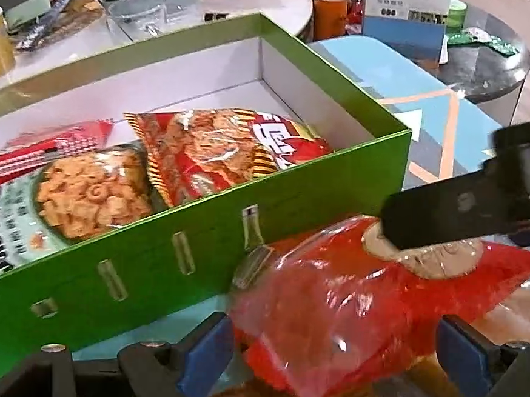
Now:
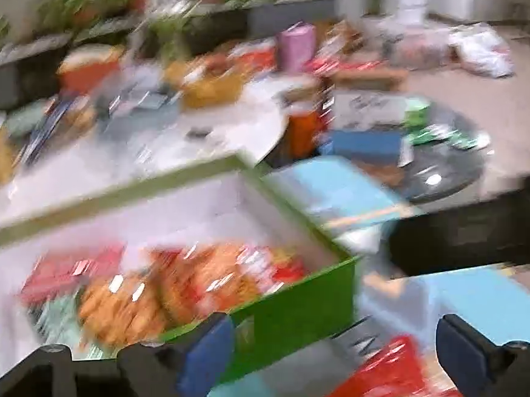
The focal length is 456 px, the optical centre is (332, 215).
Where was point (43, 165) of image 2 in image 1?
[46, 52]
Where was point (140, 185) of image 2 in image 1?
[138, 48]
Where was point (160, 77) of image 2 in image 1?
out of view
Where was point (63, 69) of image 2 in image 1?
out of view
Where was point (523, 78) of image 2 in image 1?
out of view
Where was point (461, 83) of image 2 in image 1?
out of view
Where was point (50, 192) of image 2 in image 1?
hidden
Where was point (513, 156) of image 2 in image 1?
out of view
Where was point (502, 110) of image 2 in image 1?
out of view
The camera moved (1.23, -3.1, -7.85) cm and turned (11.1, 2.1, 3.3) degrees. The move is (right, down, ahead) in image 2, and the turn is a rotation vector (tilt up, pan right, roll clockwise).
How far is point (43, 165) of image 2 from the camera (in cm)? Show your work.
Match in image 1: (46, 52)
Lens distortion: too large to triangulate
Depth by eye ≈ 78.5 cm
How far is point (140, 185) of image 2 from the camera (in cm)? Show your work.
Match in image 1: (138, 48)
Lens distortion: too large to triangulate
Depth by eye ≈ 41.4 cm
